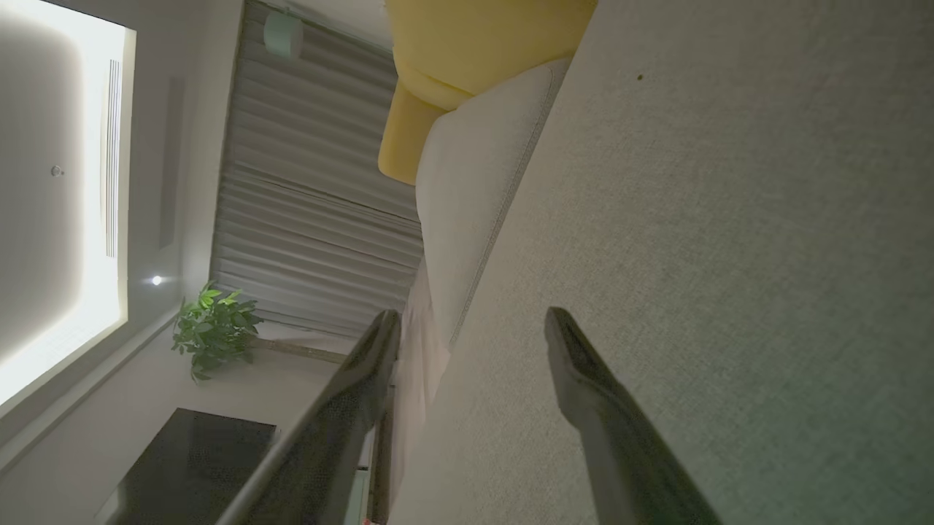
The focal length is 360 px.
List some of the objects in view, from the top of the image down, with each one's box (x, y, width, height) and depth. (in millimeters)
- gray fabric sofa: [390, 0, 544, 525]; 143 mm
- yellow cushion: [386, 0, 210, 109]; 925 mm
- gray curtain: [212, 2, 210, 336]; 3701 mm
- yellow cushion: [378, 81, 69, 104]; 2601 mm
- green potted plant: [172, 281, 91, 102]; 3065 mm
- black television: [95, 408, 181, 117]; 2293 mm

